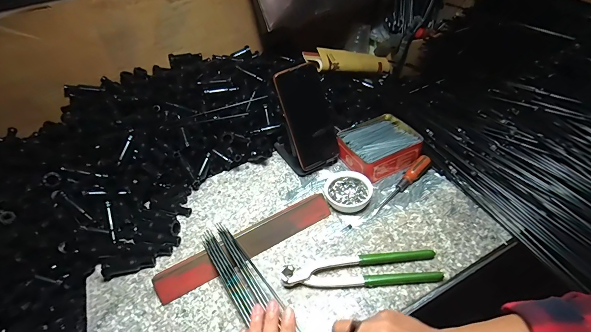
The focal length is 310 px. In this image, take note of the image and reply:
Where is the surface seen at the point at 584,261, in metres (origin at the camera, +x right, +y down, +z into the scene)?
(0.360, 0.119, 0.387)

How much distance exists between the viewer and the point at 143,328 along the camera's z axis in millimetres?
380

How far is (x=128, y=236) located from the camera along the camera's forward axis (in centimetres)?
47.4

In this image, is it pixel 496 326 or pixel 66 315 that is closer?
pixel 496 326

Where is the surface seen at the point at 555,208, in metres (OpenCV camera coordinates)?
(0.360, 0.059, 0.430)

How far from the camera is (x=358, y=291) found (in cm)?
38.7

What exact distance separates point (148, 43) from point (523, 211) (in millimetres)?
716

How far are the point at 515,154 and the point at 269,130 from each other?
0.41m

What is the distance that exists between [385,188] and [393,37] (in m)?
0.43

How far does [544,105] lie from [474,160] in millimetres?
138

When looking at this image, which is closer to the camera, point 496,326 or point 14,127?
point 496,326

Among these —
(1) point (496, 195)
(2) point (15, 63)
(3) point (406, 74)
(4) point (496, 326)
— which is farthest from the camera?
(3) point (406, 74)

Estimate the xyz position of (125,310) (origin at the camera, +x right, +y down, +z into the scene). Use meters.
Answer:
(-0.219, 0.185, 0.400)

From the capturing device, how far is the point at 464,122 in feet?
1.79

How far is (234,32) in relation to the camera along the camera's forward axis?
68.9 centimetres

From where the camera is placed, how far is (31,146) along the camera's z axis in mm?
561

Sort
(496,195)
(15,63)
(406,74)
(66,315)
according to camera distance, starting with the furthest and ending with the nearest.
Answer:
1. (406,74)
2. (15,63)
3. (496,195)
4. (66,315)

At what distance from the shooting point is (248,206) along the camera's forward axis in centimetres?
51.1

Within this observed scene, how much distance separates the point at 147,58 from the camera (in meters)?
0.63

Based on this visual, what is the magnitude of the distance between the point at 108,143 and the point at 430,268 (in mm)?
541

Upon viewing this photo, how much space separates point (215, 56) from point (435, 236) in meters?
0.56

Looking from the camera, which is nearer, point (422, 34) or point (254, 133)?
point (254, 133)

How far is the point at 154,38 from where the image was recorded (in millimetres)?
623
